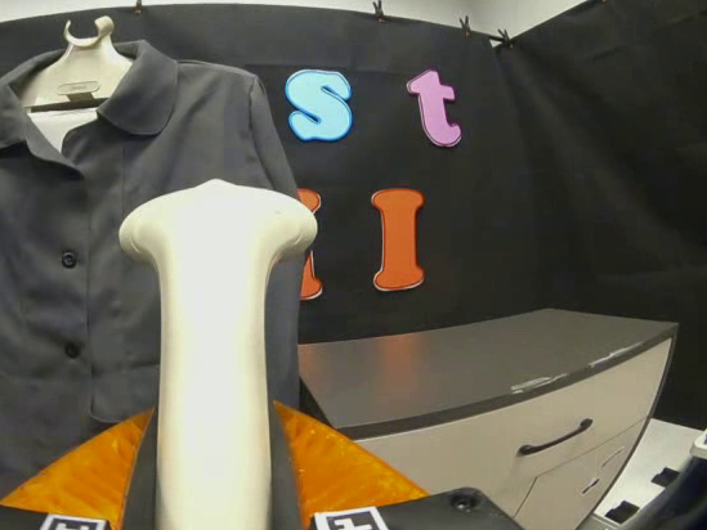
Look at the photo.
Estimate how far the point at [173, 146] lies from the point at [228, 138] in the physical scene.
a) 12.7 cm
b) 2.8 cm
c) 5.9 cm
c

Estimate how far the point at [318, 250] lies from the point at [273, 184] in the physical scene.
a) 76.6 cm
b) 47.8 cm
a

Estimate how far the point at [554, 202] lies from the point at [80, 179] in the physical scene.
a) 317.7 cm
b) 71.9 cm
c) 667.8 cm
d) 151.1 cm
d

